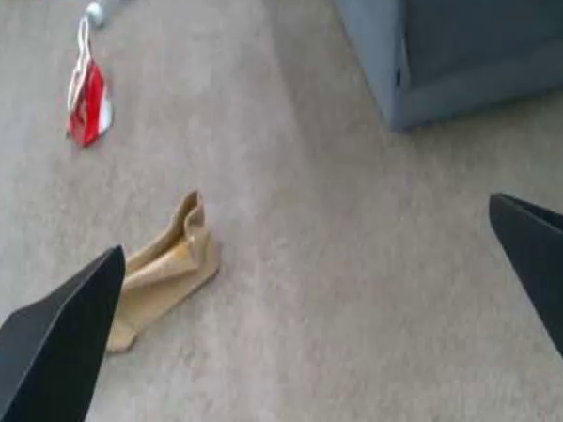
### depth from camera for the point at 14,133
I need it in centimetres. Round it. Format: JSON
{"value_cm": 73}

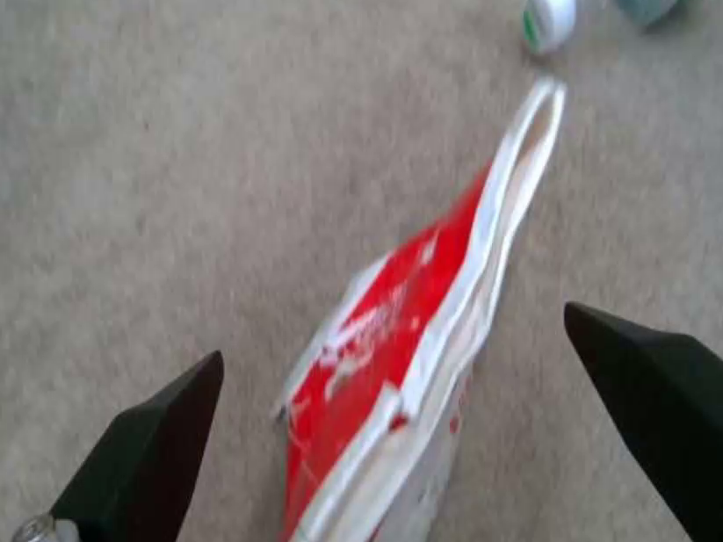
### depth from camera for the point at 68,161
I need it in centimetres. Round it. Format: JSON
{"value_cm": 23}

